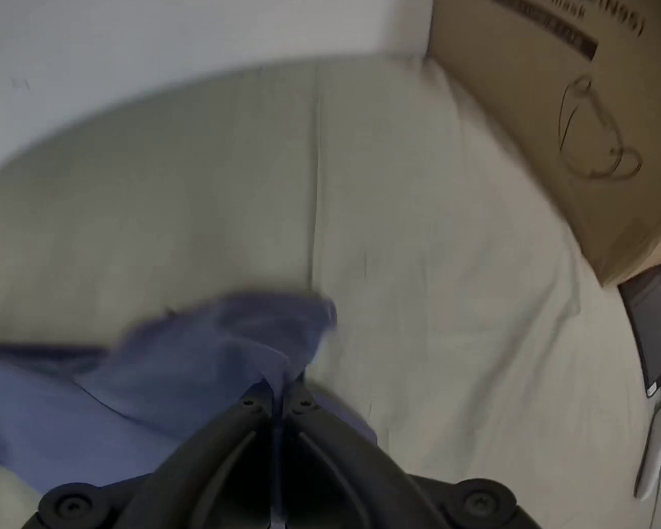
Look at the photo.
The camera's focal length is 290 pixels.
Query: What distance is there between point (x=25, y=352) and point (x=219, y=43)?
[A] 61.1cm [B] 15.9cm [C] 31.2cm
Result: A
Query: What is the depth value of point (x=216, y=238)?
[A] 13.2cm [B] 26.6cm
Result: B
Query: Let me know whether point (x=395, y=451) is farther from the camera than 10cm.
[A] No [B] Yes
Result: B
